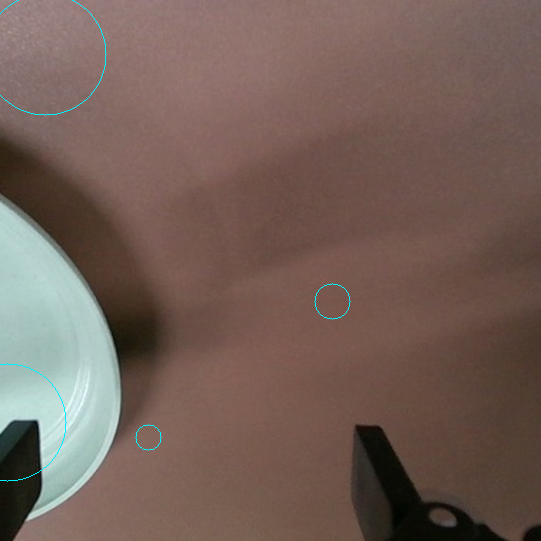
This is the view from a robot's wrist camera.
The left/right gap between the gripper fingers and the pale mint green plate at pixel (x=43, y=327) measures 7.0 centimetres to the left.
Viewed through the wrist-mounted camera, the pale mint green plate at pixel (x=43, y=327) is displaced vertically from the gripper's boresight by 2.1 centimetres up.
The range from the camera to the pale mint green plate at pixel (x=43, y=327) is 23.7 centimetres.
